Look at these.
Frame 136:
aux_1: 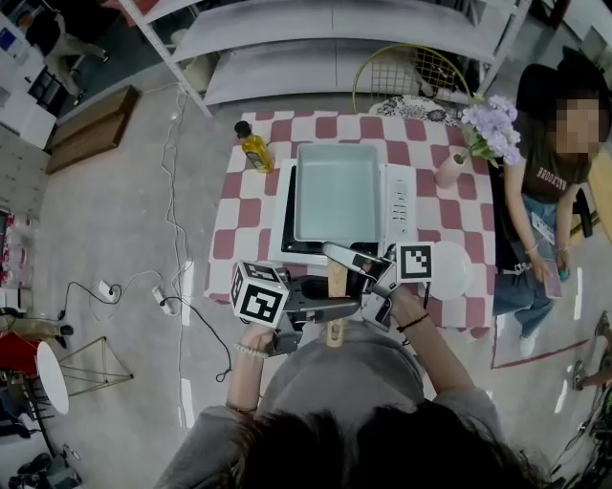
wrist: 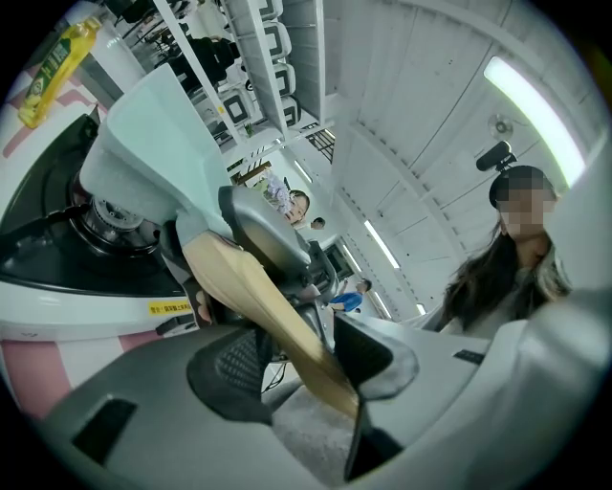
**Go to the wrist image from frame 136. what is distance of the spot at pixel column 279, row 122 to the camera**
1.06 m.

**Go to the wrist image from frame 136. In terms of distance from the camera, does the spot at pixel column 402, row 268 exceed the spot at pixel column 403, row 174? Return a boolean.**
True

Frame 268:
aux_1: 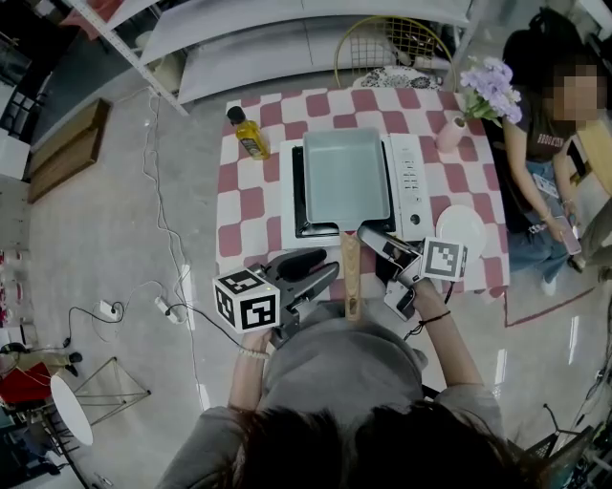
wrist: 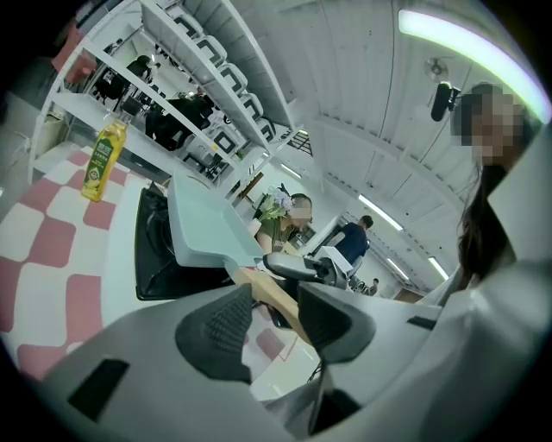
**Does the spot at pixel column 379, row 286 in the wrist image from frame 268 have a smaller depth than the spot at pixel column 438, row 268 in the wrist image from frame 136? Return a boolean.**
False

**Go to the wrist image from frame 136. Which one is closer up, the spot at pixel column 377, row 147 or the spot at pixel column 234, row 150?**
The spot at pixel column 234, row 150.

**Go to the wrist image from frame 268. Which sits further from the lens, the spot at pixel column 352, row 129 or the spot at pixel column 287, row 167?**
The spot at pixel column 287, row 167.

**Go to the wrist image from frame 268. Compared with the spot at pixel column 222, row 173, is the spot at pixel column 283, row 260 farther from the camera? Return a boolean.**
False

